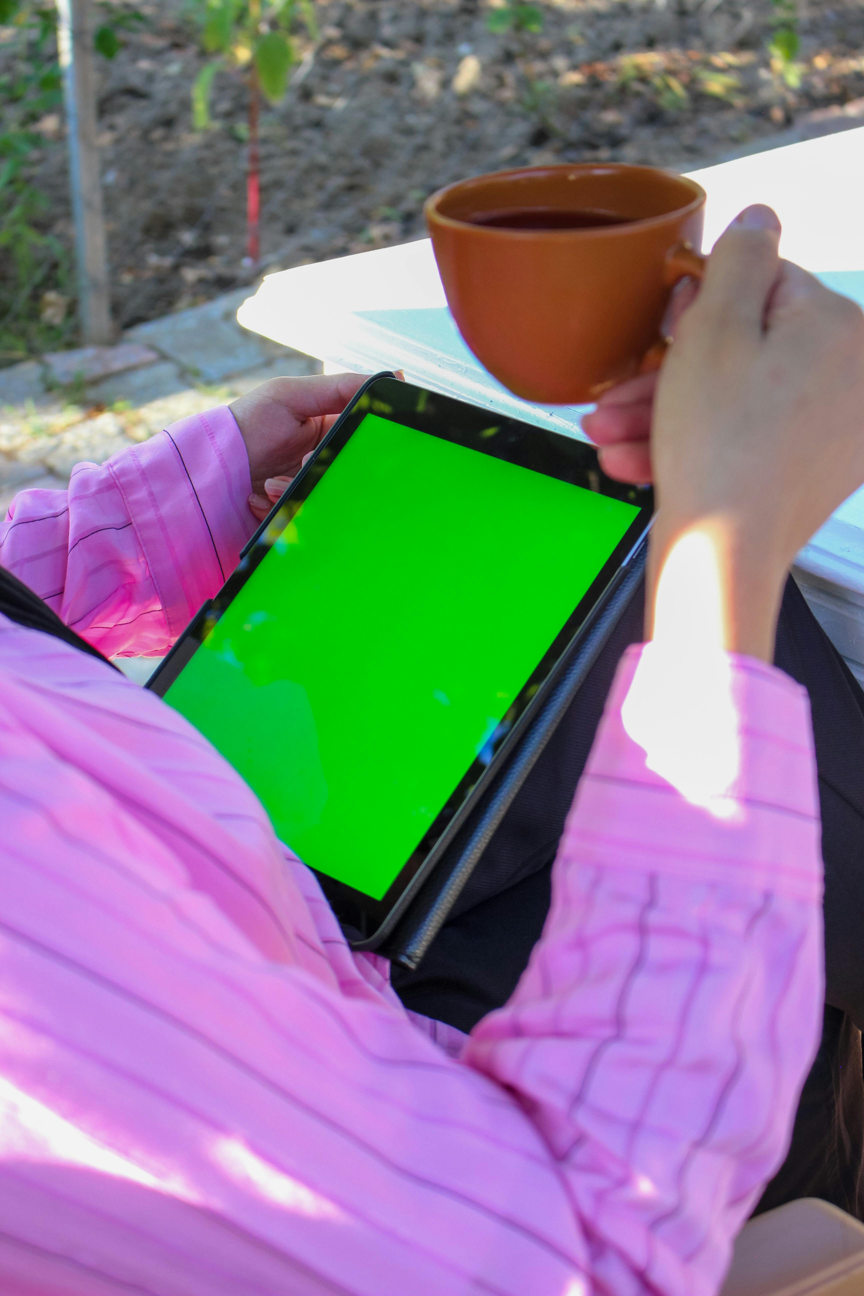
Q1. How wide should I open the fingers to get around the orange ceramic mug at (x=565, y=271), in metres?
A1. 0.095 metres

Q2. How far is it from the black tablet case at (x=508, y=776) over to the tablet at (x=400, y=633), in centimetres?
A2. 8.3 centimetres

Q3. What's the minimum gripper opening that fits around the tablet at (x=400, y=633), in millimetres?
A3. 145 millimetres

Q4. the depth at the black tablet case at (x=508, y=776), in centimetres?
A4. 73.1 centimetres

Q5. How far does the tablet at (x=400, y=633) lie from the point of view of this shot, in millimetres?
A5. 764 millimetres

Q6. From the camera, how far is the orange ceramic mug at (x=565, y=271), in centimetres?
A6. 61.0 centimetres

